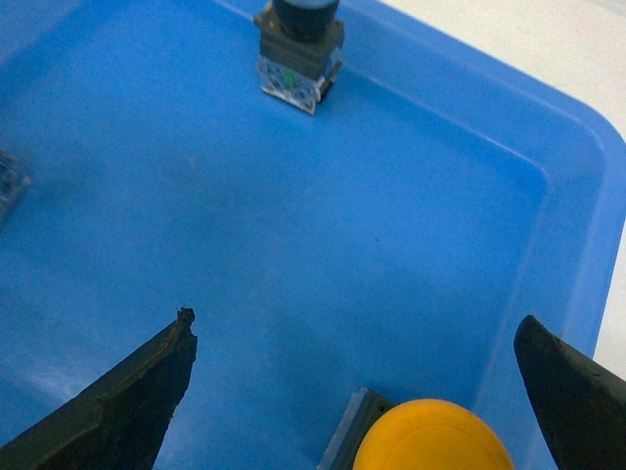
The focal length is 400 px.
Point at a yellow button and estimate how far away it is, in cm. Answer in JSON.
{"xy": [429, 442], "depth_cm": 8.7}
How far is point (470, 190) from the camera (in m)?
0.209
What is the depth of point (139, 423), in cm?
7.7
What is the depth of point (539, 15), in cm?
27.6
